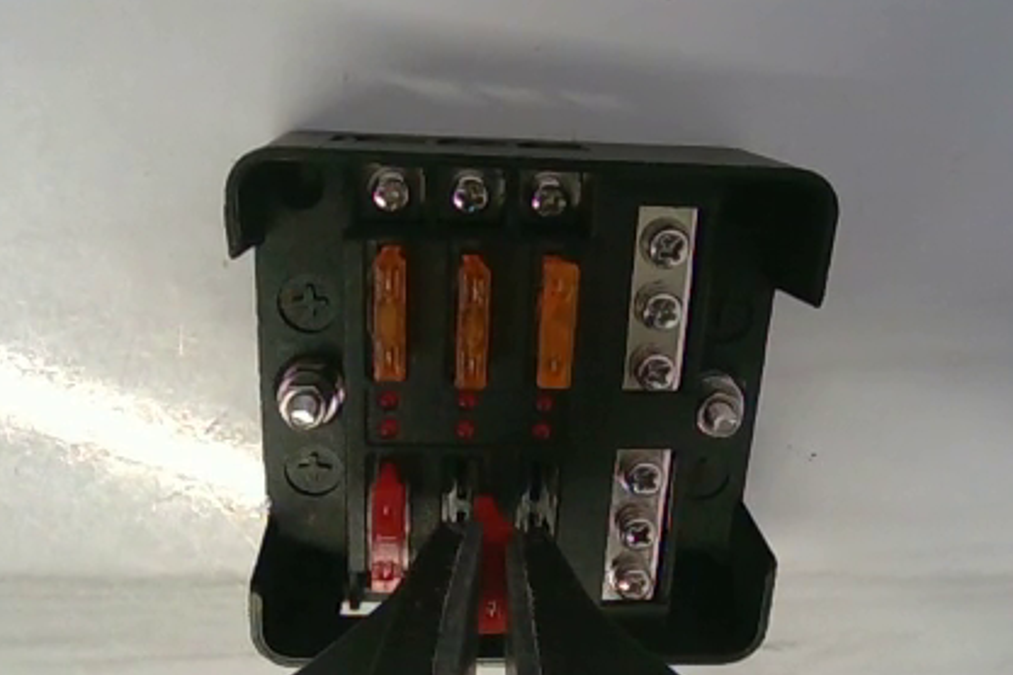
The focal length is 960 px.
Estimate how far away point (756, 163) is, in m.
0.14
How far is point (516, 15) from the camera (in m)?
0.15
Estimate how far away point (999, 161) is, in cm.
16.8
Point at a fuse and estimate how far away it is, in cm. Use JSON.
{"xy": [559, 278], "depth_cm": 13.8}
